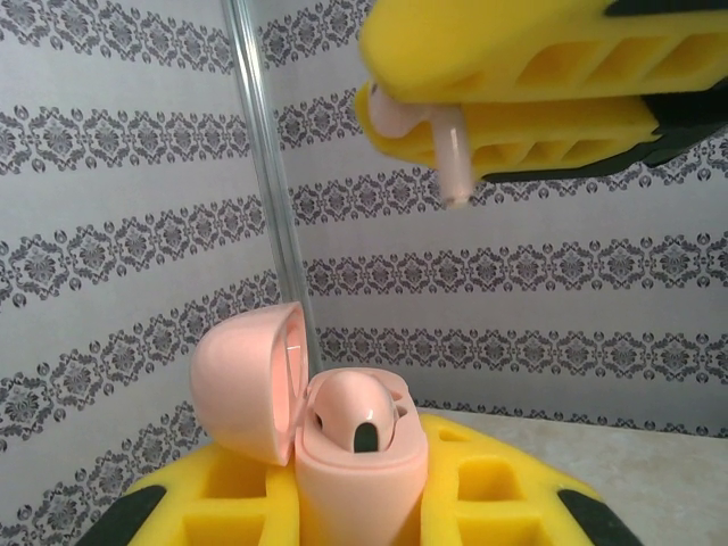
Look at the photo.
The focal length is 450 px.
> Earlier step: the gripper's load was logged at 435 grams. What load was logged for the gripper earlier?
The logged load was 435 grams.
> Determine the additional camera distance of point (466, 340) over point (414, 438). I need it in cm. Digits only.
66.1
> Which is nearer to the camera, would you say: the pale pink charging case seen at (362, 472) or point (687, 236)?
pale pink charging case seen at (362, 472)
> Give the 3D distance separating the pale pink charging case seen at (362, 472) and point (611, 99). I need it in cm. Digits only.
9.1
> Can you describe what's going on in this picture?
A yellow gripper at the bottom of the view holds an open pale pink case with a pink earbud sitting in it. Above it, another pair of yellow fingers grips a second pink earbud. Behind them are pale walls with bands of dark ornamental pattern.
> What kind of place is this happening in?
It's in front of pale walls with bands of dark, ornate patterning, above a light beige surface.
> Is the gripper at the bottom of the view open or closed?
It is closed around the object it's holding.
